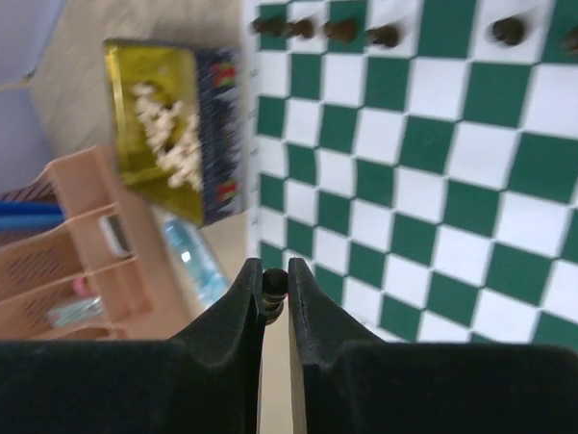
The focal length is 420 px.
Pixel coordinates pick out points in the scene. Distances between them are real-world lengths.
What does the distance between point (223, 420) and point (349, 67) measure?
0.298 metres

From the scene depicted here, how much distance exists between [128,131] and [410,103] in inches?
13.79

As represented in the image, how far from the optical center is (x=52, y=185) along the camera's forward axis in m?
0.641

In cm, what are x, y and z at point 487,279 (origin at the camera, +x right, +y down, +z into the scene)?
(13.6, 4.3, 28.8)

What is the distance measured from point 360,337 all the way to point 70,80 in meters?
0.716

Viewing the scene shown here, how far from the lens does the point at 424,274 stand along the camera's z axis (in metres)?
0.321

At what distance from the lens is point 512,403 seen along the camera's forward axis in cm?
3.1

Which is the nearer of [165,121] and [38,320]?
[165,121]

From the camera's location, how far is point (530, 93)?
0.240 metres

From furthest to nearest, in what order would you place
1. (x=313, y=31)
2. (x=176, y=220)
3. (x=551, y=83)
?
(x=176, y=220)
(x=313, y=31)
(x=551, y=83)

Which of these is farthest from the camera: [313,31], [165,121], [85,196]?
[85,196]

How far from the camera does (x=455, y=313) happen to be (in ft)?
1.026

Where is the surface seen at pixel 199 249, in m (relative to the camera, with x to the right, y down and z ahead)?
(-0.114, 0.042, 0.529)

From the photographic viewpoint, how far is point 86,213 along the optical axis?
0.579 meters

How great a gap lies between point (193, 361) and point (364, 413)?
1.6cm

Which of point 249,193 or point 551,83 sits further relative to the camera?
point 249,193

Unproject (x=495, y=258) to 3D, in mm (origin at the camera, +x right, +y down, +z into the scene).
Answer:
(138, 28, 280)

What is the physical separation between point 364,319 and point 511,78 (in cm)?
22.5

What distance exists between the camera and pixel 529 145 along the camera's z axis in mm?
247

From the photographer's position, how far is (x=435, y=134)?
0.284m

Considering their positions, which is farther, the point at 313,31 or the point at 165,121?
the point at 165,121

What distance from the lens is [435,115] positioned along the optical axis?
0.280 metres

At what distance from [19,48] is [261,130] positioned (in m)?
0.573
